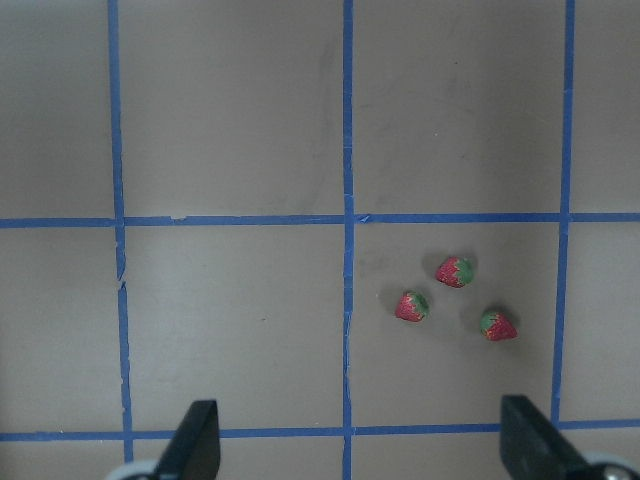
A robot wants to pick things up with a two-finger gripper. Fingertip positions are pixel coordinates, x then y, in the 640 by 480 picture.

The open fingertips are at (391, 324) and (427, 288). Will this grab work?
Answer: Yes

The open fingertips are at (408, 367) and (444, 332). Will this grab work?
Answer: No

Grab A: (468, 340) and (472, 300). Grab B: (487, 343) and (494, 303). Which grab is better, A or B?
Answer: B

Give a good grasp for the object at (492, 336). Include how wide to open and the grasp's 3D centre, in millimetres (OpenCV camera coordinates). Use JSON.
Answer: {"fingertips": [[491, 300], [494, 344]], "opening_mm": 49, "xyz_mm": [188, 89, 510]}

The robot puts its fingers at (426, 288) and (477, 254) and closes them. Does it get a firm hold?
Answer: Yes

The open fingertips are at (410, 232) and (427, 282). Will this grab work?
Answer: No

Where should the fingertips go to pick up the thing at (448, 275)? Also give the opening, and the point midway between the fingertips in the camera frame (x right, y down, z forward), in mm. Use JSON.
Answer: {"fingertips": [[442, 292], [464, 248]], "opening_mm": 54, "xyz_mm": [142, 32, 504]}

